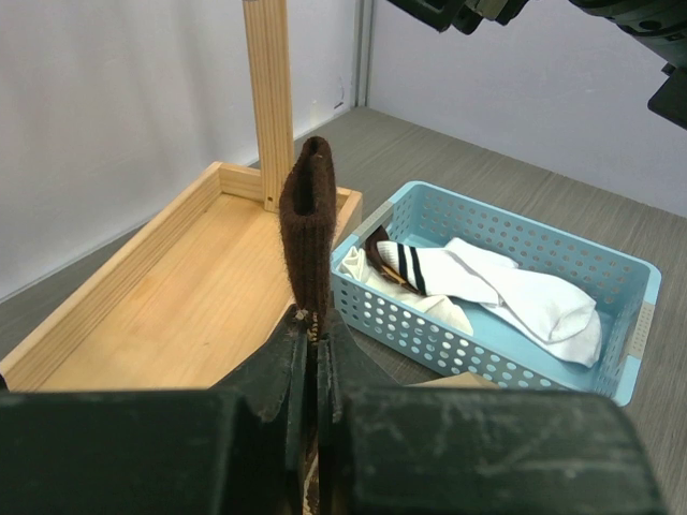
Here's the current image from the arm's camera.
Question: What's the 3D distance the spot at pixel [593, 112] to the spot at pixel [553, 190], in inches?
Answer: About 5.2 in.

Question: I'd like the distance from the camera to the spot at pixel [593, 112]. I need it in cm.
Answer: About 74.0 cm.

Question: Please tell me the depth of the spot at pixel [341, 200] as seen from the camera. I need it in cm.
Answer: About 63.9 cm.

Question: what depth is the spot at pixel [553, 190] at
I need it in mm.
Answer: About 756 mm.

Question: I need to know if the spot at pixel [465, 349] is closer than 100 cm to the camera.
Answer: Yep.

